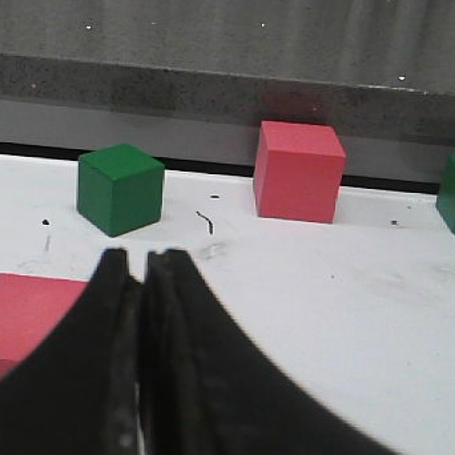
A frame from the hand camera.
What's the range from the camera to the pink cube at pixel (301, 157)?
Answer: 49.7 centimeters.
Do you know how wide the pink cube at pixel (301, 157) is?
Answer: 6.5 centimeters.
